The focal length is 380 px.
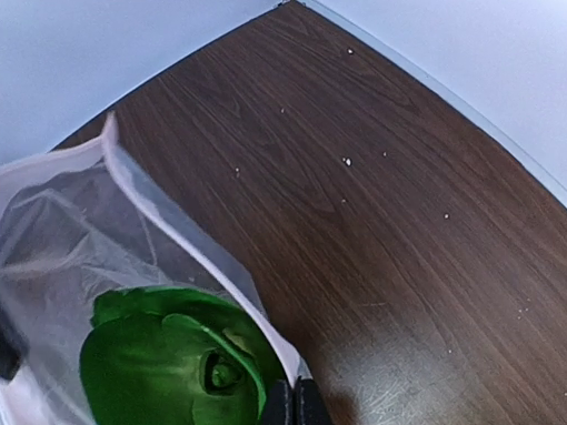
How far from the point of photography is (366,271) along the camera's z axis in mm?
398

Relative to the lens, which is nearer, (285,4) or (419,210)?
(419,210)

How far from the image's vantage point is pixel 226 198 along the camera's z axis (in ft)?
1.53

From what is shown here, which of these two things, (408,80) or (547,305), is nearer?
(547,305)

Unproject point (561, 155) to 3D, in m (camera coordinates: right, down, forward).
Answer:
(0.345, -0.067, 0.376)

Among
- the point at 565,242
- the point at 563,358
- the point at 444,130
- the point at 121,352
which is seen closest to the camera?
the point at 121,352

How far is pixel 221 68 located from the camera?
1.912 feet

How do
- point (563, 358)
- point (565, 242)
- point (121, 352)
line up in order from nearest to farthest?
point (121, 352)
point (563, 358)
point (565, 242)

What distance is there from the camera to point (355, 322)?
37.6 centimetres

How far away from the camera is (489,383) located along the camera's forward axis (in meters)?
0.32

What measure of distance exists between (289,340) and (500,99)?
1.296 feet

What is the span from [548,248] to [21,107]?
80.6 cm

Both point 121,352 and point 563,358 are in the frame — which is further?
point 563,358

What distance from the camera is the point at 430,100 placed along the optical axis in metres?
0.49

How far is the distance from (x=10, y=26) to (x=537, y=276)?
0.79 m

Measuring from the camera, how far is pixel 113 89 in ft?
2.03

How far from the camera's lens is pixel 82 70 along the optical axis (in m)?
0.55

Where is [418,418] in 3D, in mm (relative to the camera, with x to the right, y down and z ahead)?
(132, 206, 319)

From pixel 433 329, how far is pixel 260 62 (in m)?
0.46

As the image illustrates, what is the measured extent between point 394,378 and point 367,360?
1.34 inches

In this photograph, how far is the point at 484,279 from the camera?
1.211 feet

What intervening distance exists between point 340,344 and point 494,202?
0.25 metres

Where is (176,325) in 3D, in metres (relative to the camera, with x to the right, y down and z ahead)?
(-0.039, 0.041, 0.128)
